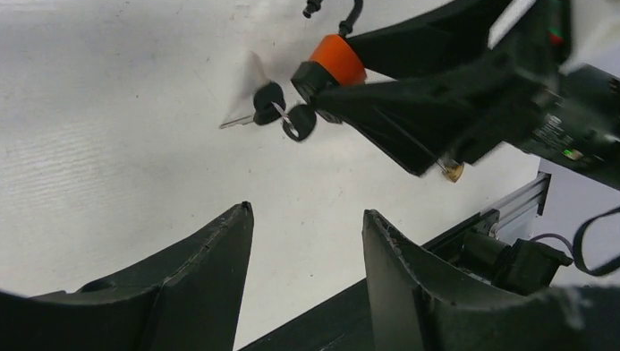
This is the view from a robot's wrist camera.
viewer distance to the surface at (37, 112) - 214 mm.
direct distance the surface at (150, 222)–the surface at (219, 150) - 70 mm.
the surface at (86, 24) camera depth - 216 mm.
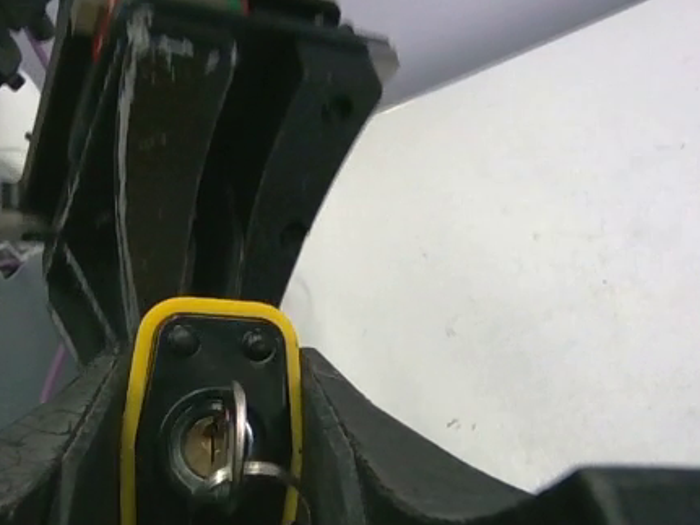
viewer distance to the surface at (549, 109) - 748 mm.
direct distance the surface at (358, 524)–the surface at (65, 473) - 34 mm.
the surface at (65, 473) camera depth - 77 mm.
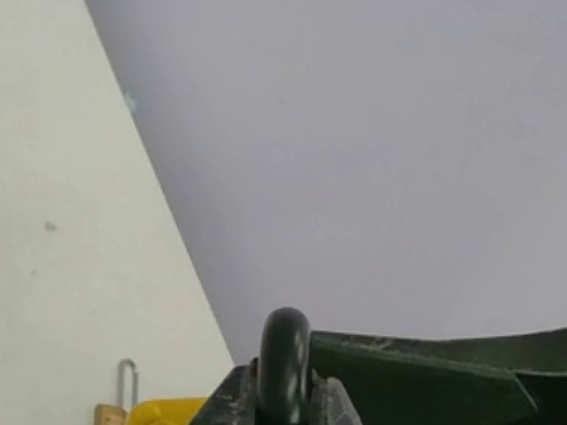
viewer distance to the surface at (349, 93) - 836 mm.
direct distance the surface at (196, 353)–the surface at (13, 108) - 297 mm.
the surface at (372, 318) camera depth - 859 mm.
